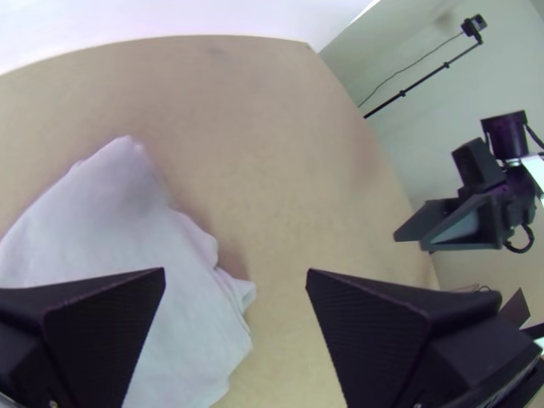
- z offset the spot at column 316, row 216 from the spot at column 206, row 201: 90mm
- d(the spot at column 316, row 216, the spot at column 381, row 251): 164mm
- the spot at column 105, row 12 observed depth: 184mm
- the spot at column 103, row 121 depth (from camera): 197mm
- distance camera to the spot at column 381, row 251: 411mm
